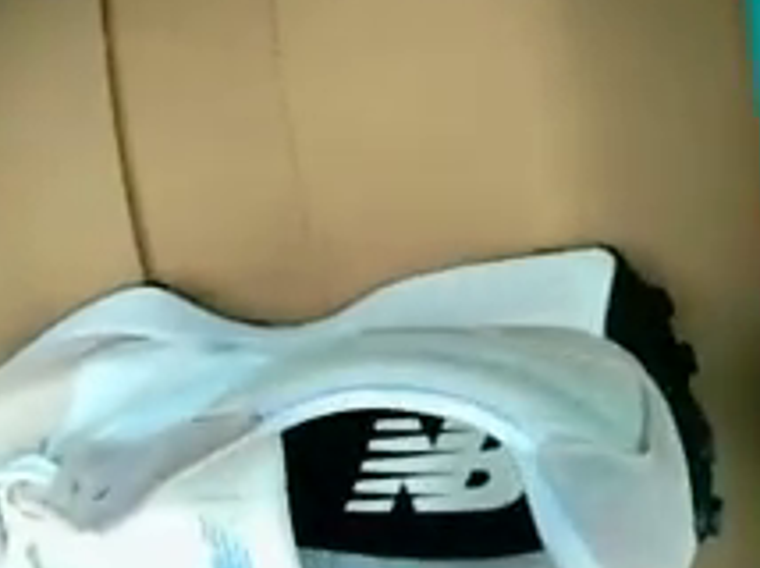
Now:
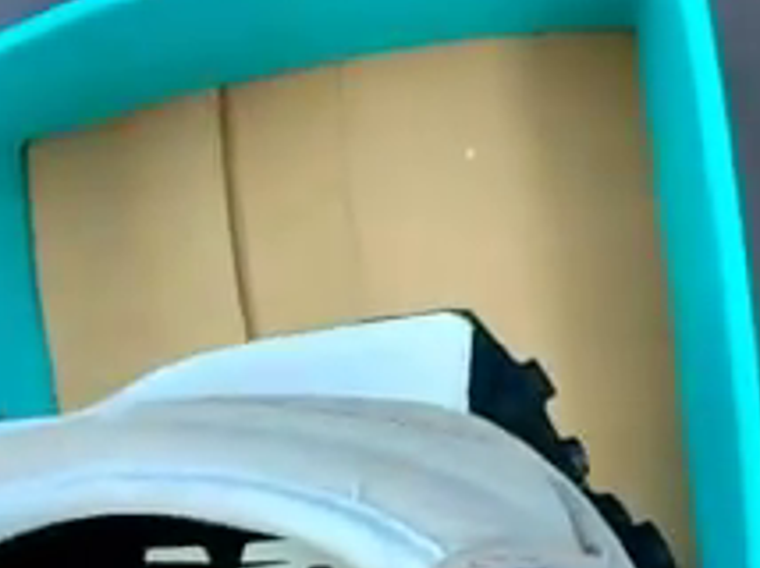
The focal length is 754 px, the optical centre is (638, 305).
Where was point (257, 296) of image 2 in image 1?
[149, 211]
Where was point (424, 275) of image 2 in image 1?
[393, 169]
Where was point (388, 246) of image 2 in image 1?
[337, 132]
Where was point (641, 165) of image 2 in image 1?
[724, 2]
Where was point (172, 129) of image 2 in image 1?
out of view
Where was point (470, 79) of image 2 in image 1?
out of view
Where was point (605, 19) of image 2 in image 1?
out of view
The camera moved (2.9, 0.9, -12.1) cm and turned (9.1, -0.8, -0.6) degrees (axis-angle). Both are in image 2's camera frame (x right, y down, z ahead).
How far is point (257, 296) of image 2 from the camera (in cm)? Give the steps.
Match in image 1: (149, 211)
Lens distortion: too large to triangulate
Depth ~ 34.1 cm
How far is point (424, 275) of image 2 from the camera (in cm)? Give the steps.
Match in image 1: (393, 169)
Lens distortion: too large to triangulate
Depth ~ 34.7 cm
